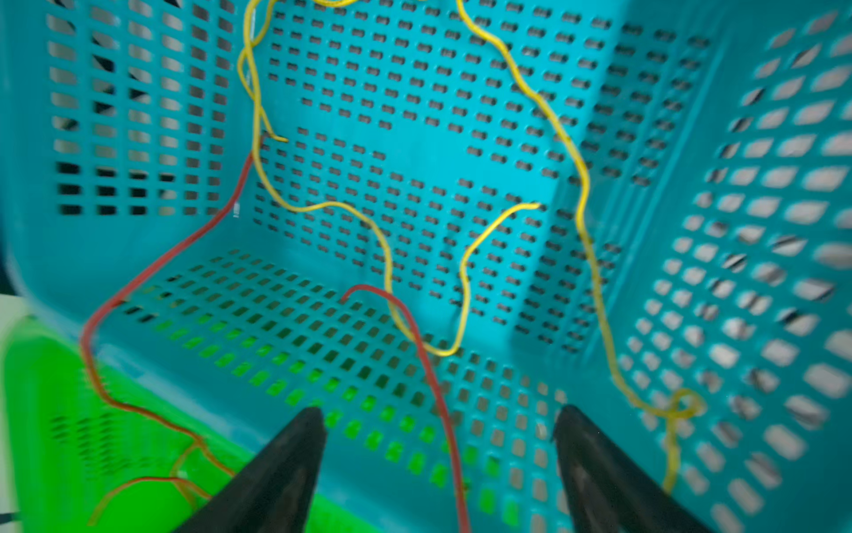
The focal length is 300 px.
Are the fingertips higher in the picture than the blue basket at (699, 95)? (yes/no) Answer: No.
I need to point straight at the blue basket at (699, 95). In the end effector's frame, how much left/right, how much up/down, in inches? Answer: The alignment correction needed for the blue basket at (699, 95) in the gripper's own frame is 5.0 in to the right and 3.5 in up.
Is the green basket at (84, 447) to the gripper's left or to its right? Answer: Left, judging by the image.
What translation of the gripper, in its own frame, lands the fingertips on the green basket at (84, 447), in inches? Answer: You'd move 10.9 in to the left, 5.7 in down and 3.3 in forward.
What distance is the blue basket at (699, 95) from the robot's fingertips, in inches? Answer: approx 7.1 in
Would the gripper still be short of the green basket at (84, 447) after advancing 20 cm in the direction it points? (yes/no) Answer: no
